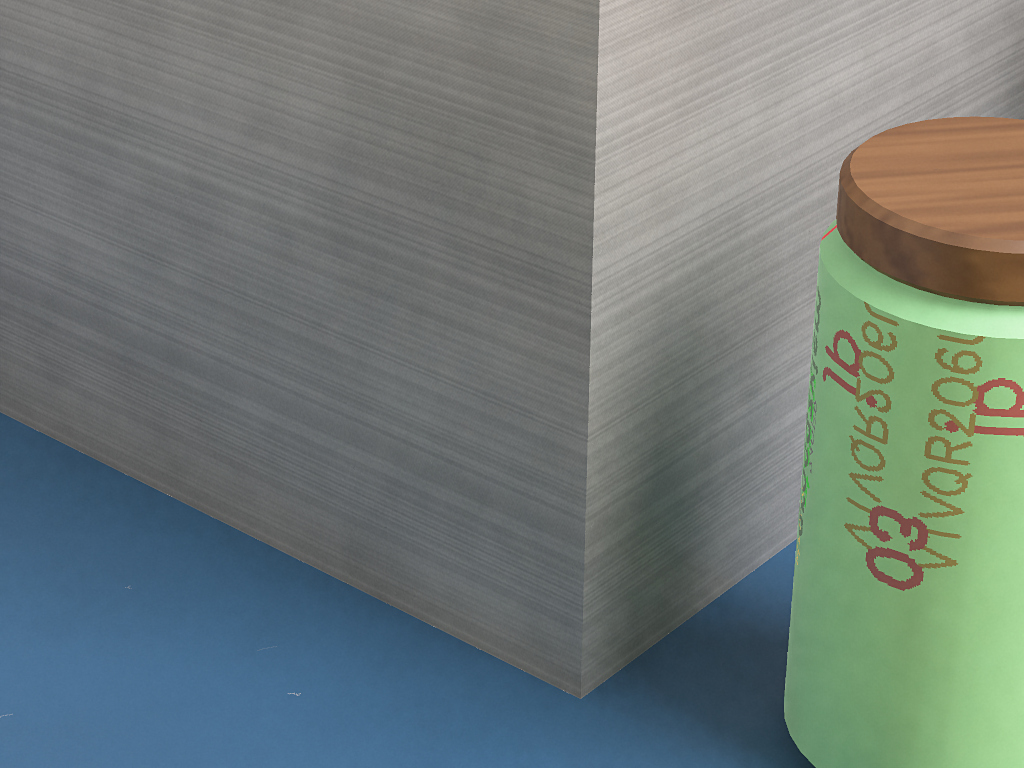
Question: I need to know which of pixel x=891, y=474 and pixel x=149, y=422 is farther from the camera. Answer in a sentence.
Answer: As for pixel x=891, y=474 and pixel x=149, y=422, the farther away is pixel x=149, y=422.

Question: what depth is pixel x=298, y=428 at
A rough figure will do. Answer in a sentence.
Answer: In camera coordinates, pixel x=298, y=428 has a depth of 63 cm.

Question: Please determine how far apart pixel x=57, y=95 and pixel x=581, y=568 are. A rough figure will do. Answer in a sentence.
Answer: Taking depth into account, pixel x=57, y=95 and pixel x=581, y=568 are 20 cm apart.

Question: What's the spatial distance between pixel x=298, y=428 and pixel x=149, y=422? A rough figure will do. Answer in a sentence.
Answer: As the crow flies, pixel x=298, y=428 to pixel x=149, y=422 is 6 cm.

Question: Pixel x=339, y=196: more than 40 cm from the lens or not?
Answer: yes

Question: Based on this photo, what's the distance between pixel x=339, y=196 and pixel x=891, y=474? A rough figure will do. Answer in a sentence.
Answer: From pixel x=339, y=196 to pixel x=891, y=474 it is 16 cm.

Question: What's the z-distance of pixel x=581, y=568 from the camera? A rough figure will do. Answer in a sentence.
Answer: In camera coordinates, pixel x=581, y=568 has a depth of 58 cm.

